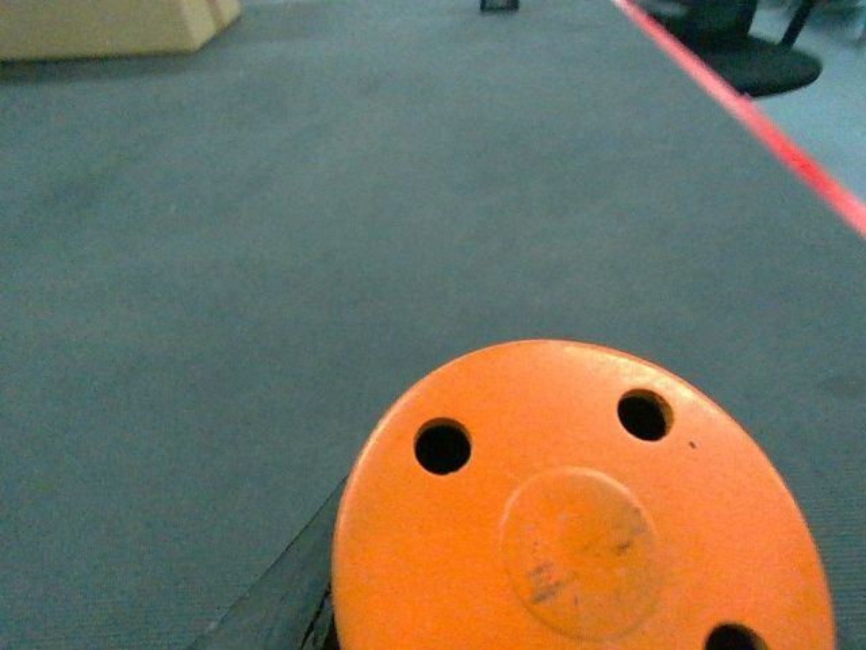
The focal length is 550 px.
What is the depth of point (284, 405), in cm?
34.3
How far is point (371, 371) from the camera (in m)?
0.36
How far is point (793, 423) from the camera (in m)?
0.31
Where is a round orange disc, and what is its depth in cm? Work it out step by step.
Pixel: (551, 497)
Opposite edges: (344, 495), (790, 495)
Span in the image = 790 - 344 = 446 px
True span: about 5.8 cm
Depth = focal length * true span / span in the image = 550 * 5.8 / 446 = 7.2 cm
